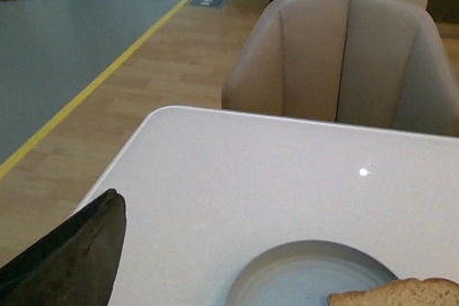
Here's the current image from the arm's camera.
how do i move the hand so it points straight at the plate located at (275, 305), left/right and up/down Move 0.1 cm left and 34.7 cm down.
The plate located at (275, 305): still ahead of the fingertips after they advance 10 cm in the direction they face? Yes.
